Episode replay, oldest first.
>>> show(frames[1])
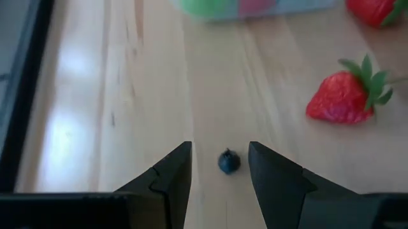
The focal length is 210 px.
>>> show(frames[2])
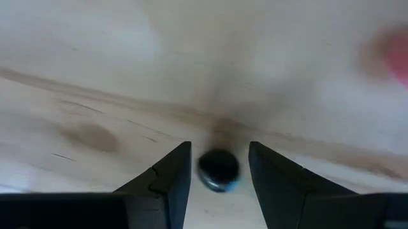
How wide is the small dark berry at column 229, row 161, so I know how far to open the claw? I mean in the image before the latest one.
roughly 1.4 centimeters
